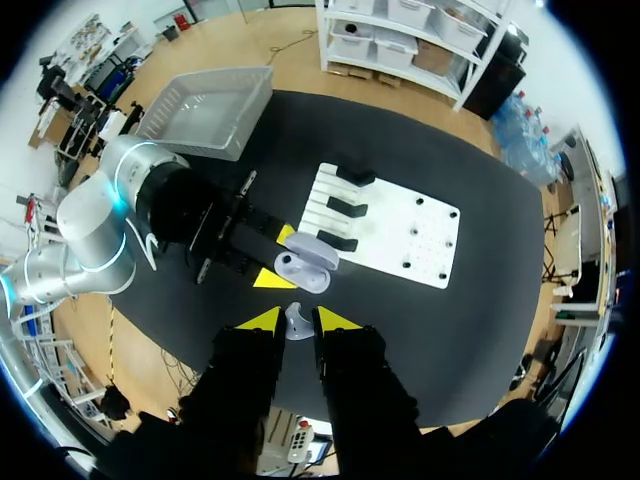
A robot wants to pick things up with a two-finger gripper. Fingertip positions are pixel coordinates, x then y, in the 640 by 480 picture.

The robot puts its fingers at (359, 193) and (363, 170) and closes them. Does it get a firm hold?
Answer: Yes

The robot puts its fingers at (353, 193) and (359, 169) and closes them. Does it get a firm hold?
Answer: Yes

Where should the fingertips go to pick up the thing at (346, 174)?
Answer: [[351, 190], [356, 170]]

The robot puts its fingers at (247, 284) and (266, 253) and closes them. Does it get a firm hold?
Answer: Yes

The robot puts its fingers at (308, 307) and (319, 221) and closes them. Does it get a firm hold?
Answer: Yes

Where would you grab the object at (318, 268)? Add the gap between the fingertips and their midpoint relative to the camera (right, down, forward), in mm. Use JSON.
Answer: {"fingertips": [[279, 298], [283, 228]], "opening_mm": 68, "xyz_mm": [-25, 28, 200]}

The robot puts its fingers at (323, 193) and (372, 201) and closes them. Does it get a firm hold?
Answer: No

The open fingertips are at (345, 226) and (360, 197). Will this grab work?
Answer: Yes

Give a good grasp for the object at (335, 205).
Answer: [[342, 221], [348, 199]]

